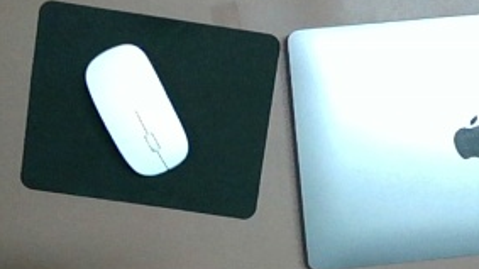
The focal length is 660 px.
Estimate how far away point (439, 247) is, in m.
0.589
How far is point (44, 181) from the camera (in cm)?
57.0
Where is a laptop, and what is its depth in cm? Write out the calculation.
Location: (473, 134)
Opposite edges: (457, 17), (477, 252)
Apparent span = sqrt((477 - 457)**2 + (252 - 17)**2) = 236 px
Physical span ~ 20.8 cm
Distance from the camera = focal length * physical span / apparent span = 660 * 20.8 / 236 = 58.2 cm
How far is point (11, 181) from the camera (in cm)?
56.8
